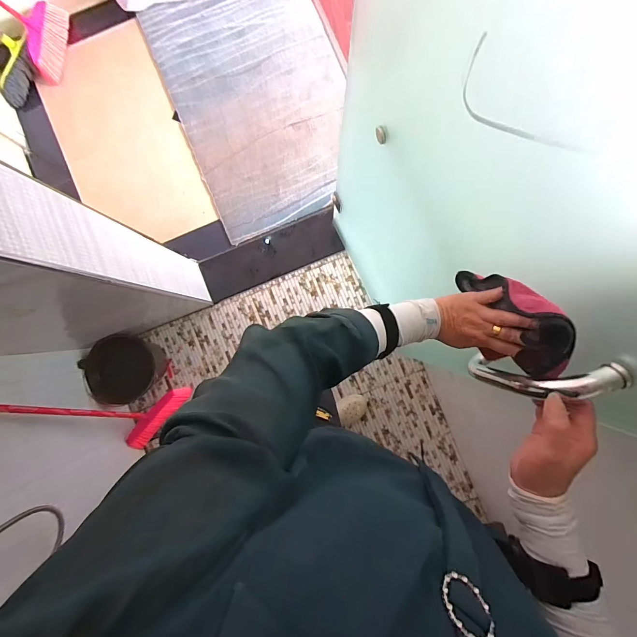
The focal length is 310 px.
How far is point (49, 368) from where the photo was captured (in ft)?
3.596

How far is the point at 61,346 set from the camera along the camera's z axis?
1.093 metres

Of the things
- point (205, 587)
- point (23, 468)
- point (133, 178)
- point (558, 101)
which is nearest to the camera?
point (205, 587)

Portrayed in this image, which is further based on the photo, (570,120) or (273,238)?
(273,238)

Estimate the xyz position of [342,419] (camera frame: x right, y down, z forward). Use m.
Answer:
(0.099, 0.417, 1.285)

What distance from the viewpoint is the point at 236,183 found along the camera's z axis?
1.375m

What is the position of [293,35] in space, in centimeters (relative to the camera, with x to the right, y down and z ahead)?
(-11.5, -128.1, 141.3)

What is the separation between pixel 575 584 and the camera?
31.4cm

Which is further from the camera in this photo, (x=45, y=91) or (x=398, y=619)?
(x=45, y=91)

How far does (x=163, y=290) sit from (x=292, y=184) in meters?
0.744

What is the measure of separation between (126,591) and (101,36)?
208.8 cm

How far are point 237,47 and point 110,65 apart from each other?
0.579 m

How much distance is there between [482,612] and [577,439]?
0.216 metres

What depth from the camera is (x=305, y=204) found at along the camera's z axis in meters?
1.384

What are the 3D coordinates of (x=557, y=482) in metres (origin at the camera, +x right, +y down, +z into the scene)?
(0.250, 0.171, 0.326)

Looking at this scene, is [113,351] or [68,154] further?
[68,154]

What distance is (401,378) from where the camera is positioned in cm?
136.0

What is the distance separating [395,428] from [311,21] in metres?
1.856

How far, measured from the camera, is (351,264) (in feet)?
4.494

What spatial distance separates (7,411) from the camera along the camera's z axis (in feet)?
2.886

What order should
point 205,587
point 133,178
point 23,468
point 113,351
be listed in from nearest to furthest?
point 205,587 < point 23,468 < point 113,351 < point 133,178

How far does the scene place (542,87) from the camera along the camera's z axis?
0.479 m

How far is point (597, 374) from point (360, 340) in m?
0.244
